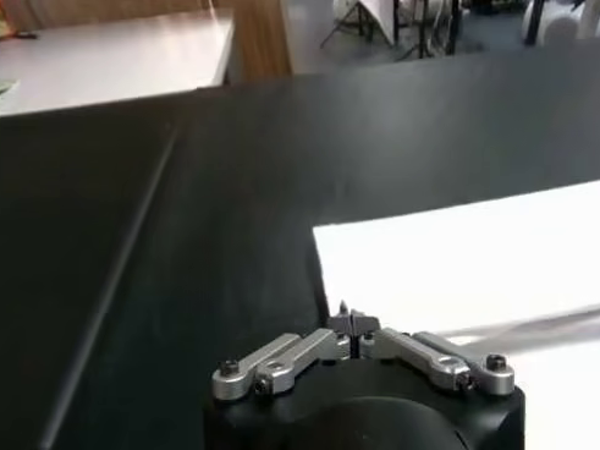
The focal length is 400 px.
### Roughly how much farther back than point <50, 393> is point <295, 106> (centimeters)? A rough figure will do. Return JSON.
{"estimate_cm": 26}

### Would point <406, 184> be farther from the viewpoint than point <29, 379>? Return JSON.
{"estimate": true}

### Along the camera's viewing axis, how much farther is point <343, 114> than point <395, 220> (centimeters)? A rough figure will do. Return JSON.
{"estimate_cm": 16}

